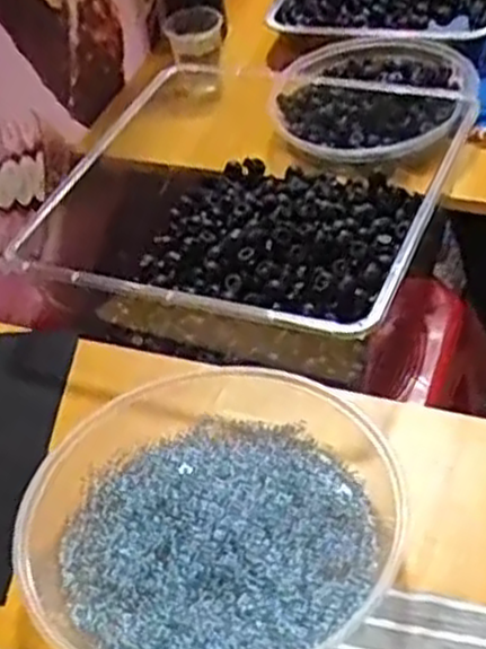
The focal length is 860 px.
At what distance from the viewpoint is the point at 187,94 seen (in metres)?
1.026

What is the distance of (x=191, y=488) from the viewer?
532 mm

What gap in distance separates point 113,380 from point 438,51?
533 millimetres

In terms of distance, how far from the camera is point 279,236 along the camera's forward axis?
2.406 feet

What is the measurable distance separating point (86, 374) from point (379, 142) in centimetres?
37.7

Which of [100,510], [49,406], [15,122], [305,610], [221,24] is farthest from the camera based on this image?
[221,24]

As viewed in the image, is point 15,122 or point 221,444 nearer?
point 221,444

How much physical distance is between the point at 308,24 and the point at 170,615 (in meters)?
0.761

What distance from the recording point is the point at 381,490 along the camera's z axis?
0.530 meters

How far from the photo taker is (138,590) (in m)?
0.491

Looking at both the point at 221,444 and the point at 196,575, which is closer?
the point at 196,575

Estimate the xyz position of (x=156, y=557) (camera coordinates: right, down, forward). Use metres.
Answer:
(-0.052, 0.138, 0.503)

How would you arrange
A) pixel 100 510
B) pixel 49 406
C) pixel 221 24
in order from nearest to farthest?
pixel 100 510 → pixel 49 406 → pixel 221 24

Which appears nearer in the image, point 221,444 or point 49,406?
point 221,444

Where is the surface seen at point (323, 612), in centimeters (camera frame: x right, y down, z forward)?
(4.5, 16.2, 46.9)

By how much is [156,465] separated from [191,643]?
131 mm

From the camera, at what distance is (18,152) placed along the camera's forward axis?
0.882m

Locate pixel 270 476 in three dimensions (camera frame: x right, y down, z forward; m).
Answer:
(0.017, 0.096, 0.533)

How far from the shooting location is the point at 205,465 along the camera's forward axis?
0.549m

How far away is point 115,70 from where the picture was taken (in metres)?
1.024

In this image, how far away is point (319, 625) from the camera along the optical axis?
463mm

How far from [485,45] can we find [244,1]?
1.613 ft
